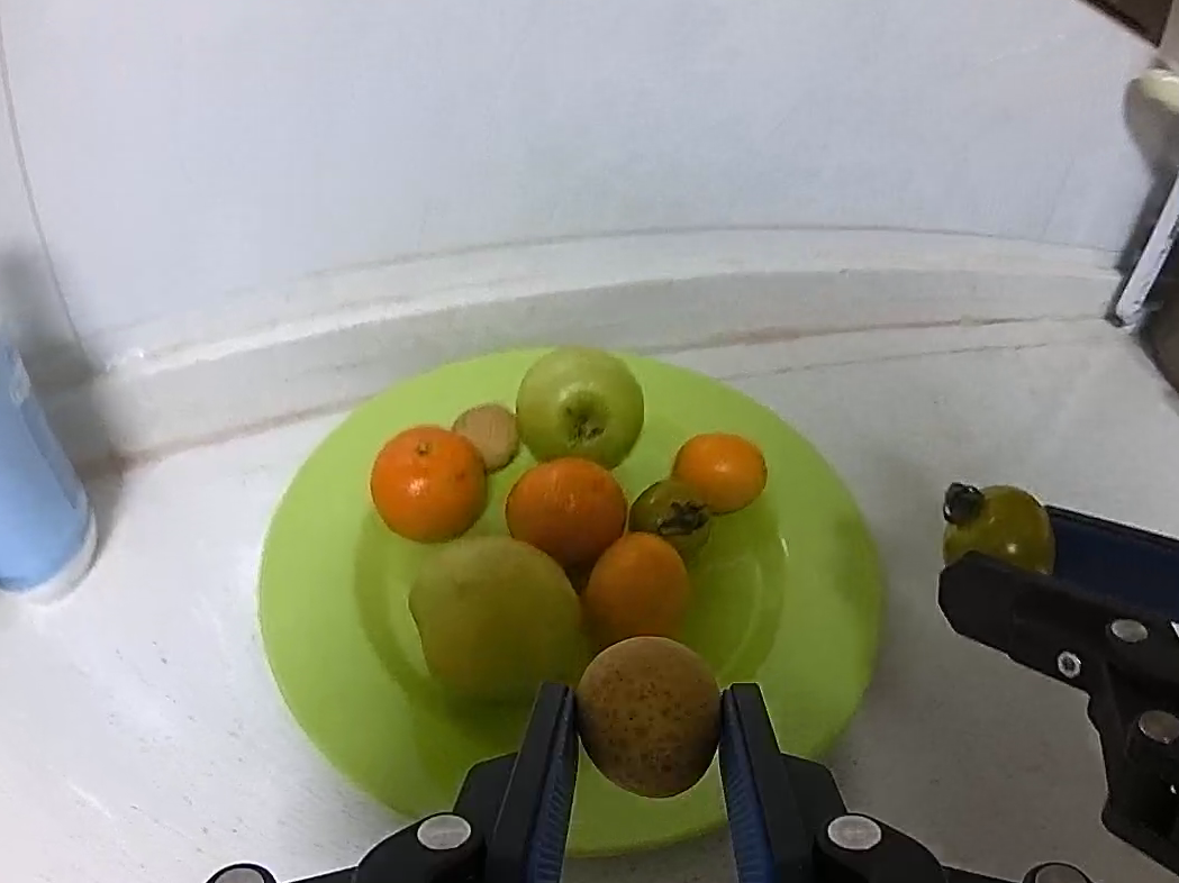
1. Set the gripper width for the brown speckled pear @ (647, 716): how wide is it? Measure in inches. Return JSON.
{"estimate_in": 0.9}
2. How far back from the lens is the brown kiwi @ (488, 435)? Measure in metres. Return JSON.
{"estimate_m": 0.261}
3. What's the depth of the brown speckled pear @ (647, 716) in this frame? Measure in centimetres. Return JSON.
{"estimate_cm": 11.1}
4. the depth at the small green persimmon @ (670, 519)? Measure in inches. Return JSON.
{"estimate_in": 9.4}
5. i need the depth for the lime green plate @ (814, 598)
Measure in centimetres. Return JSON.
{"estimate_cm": 24.3}
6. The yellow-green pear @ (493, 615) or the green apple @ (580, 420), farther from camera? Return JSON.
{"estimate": "green apple"}
